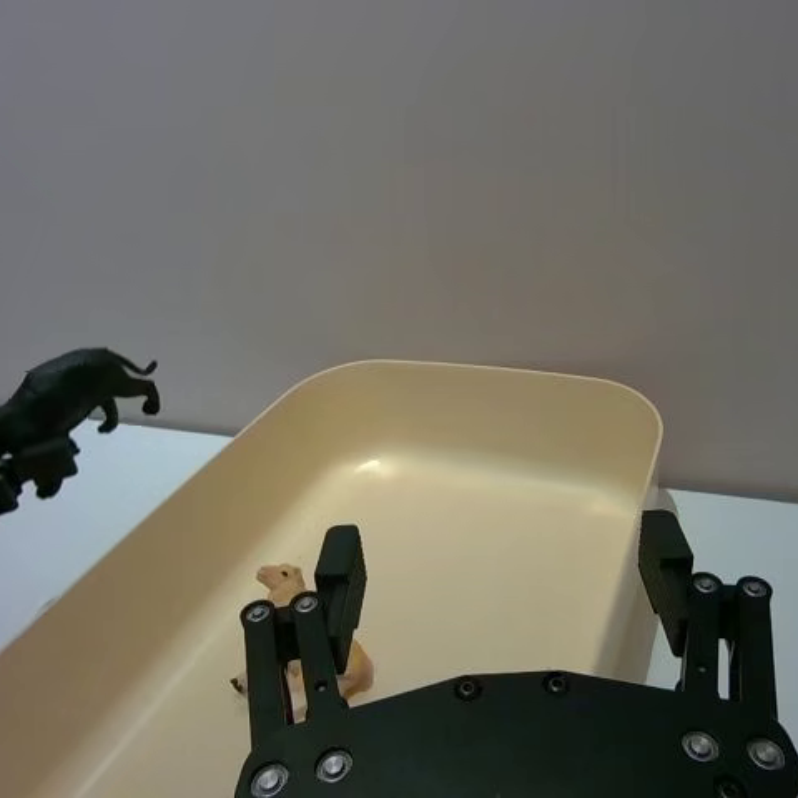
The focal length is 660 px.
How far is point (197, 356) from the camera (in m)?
0.509
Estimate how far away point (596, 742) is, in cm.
10.3
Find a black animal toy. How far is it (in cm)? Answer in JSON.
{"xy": [77, 393], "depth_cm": 32.5}
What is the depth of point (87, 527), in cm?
48.2
